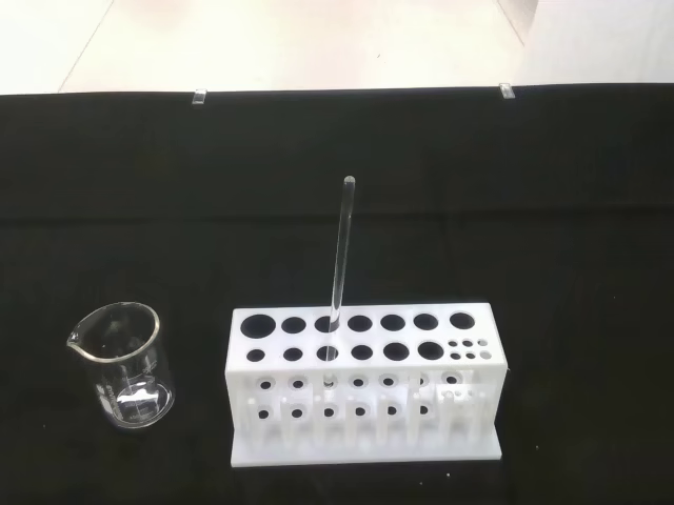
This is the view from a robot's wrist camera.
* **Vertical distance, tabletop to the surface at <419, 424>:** 0.017 m
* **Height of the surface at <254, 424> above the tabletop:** 0.029 m
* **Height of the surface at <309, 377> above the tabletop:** 0.079 m
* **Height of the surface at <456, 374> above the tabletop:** 0.075 m
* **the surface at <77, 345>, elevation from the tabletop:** 0.086 m
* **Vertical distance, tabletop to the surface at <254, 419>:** 0.034 m
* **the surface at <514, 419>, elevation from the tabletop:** 0.000 m
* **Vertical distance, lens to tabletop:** 0.498 m
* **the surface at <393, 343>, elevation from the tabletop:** 0.082 m
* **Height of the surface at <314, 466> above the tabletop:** 0.000 m
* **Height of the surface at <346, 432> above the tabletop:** 0.016 m
